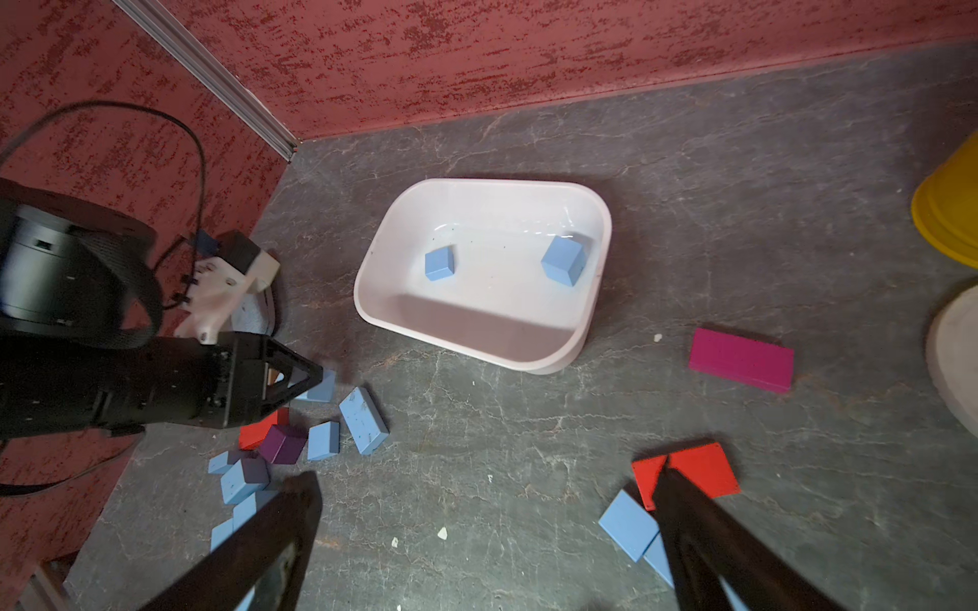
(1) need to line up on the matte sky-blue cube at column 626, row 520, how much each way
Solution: Right 9.9 centimetres; down 14.7 centimetres
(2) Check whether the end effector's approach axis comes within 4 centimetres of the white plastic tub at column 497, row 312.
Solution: No
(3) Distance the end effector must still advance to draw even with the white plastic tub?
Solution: About 24.9 centimetres
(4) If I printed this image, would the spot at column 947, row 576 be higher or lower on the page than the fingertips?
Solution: Lower
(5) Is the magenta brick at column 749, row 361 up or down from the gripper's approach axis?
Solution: Down
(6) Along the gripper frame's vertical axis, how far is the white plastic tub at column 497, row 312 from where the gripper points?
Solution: Down 8.2 centimetres
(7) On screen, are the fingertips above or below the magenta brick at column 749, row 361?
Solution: Below
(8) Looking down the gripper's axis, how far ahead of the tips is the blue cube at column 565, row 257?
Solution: About 23.8 centimetres
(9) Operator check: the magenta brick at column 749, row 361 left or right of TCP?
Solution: Right
